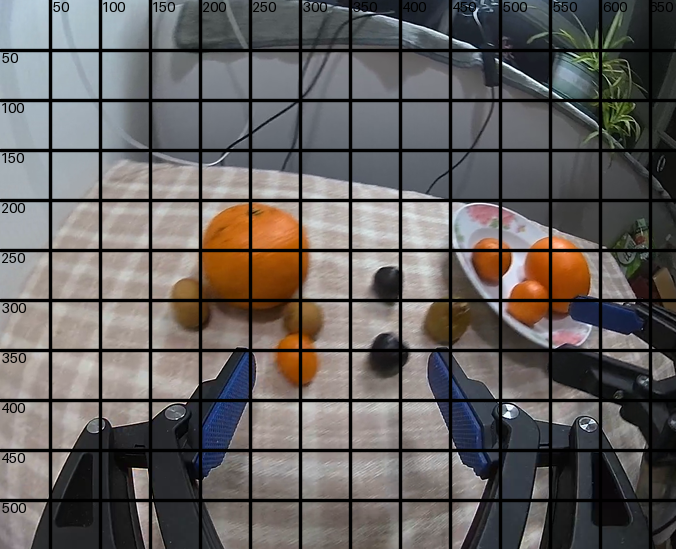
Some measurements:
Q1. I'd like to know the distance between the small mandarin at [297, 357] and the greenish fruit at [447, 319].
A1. ~10.5 centimeters

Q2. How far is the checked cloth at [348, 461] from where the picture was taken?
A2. ~14.0 centimeters

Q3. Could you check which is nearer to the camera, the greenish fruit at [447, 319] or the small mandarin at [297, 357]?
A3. The small mandarin

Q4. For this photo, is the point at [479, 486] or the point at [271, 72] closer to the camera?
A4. The point at [479, 486]

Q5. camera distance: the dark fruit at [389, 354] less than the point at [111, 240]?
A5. Yes

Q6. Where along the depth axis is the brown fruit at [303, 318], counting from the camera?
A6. ~17.7 centimeters

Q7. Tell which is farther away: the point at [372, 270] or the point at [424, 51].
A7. The point at [424, 51]

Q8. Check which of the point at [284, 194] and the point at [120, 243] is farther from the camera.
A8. The point at [284, 194]

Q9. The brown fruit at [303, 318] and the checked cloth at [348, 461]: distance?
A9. ~8.8 centimeters

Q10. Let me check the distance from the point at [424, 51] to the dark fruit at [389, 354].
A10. ~39.0 centimeters

